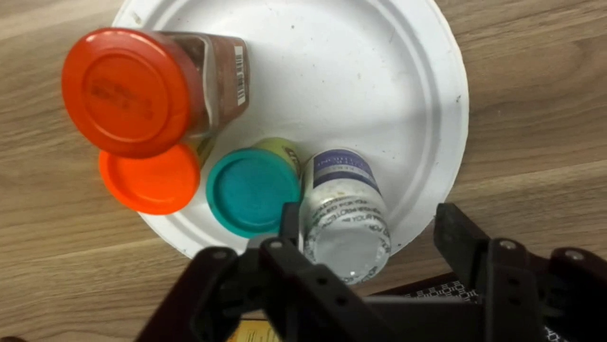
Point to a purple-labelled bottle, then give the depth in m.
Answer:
[343, 204], 0.158 m

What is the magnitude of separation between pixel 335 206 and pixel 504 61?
0.455 feet

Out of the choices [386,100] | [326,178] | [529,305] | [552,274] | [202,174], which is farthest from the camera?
[202,174]

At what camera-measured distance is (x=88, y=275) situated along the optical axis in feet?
0.906

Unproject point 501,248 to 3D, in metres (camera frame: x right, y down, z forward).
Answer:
(0.067, 0.026, 0.118)

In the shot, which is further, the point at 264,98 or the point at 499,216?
the point at 499,216

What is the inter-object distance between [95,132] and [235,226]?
0.280 ft

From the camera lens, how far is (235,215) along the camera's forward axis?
18.7cm

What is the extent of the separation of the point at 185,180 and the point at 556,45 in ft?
0.722

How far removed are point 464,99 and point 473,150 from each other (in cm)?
4.7

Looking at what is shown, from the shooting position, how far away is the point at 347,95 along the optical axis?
214 millimetres

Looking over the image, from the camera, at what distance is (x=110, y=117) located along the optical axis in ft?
0.384

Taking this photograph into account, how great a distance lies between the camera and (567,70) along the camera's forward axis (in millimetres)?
204

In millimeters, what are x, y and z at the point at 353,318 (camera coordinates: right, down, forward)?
(11, 33, 79)

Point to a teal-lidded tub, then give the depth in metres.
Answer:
(253, 192), 0.183 metres

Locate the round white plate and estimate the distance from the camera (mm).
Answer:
(332, 71), 210 mm

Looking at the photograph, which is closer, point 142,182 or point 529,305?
point 529,305

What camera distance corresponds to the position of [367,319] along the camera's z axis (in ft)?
0.256

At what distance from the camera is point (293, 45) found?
0.206m

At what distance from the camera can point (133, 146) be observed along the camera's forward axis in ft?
0.393
